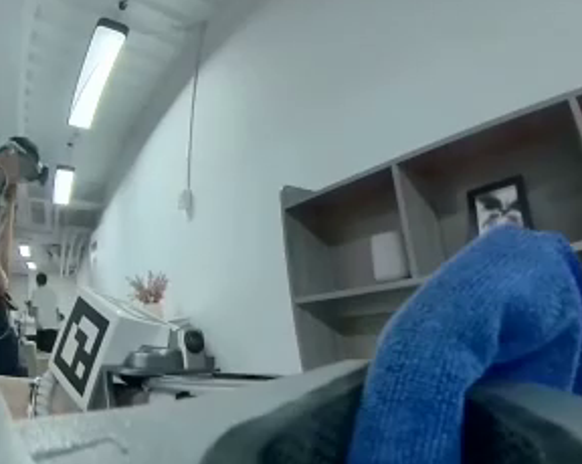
Prompt: In this picture, how far from the camera is the cloth near (469, 323)? Tell me briefly.
Response: I'd estimate 7.0 cm.

Prompt: Is the spot at pixel (504, 432) more distant from the camera than 3 cm? (Y/N)
Response: Y.

Prompt: depth of the spot at pixel (342, 41)
Tell me briefly.
Response: Roughly 88.7 cm from the viewpoint.

Prompt: Which is the closer of the two, the spot at pixel (399, 323) or the spot at pixel (362, 144)? Tell me briefly.
Response: Pretty sure it's the spot at pixel (399, 323).

